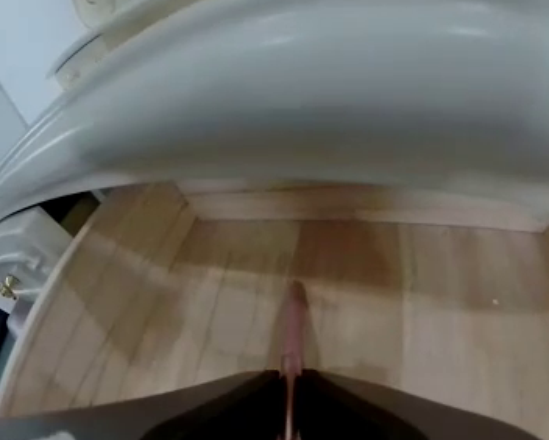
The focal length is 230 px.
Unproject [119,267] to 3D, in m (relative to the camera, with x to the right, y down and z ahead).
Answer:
(-0.104, 0.028, 0.141)

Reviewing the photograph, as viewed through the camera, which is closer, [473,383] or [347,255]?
[473,383]

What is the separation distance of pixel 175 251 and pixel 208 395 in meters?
0.142

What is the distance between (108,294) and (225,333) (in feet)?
0.266

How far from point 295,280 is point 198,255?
0.085 metres

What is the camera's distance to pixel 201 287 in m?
0.167

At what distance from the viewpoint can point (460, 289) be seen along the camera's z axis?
0.384 ft

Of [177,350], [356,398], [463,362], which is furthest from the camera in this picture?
[177,350]

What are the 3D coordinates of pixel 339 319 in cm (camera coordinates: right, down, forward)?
(3.8, 5.8, 12.8)

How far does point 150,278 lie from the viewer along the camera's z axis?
0.541ft

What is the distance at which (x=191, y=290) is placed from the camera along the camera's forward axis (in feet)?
0.550

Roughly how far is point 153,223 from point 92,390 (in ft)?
0.403

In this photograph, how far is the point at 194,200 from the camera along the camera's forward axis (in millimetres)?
201

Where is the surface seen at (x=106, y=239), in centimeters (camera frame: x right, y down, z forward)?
(-10.6, 0.9, 13.4)

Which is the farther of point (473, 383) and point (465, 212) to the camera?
point (465, 212)

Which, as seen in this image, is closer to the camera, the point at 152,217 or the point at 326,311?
the point at 326,311

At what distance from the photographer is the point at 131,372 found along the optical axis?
132mm

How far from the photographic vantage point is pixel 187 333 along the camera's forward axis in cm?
14.5

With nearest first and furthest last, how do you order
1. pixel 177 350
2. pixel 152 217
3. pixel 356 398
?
pixel 356 398 → pixel 177 350 → pixel 152 217

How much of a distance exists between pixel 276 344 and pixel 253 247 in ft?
0.253

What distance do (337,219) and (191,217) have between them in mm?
128

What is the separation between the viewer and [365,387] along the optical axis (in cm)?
6.9

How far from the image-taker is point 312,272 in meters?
0.154
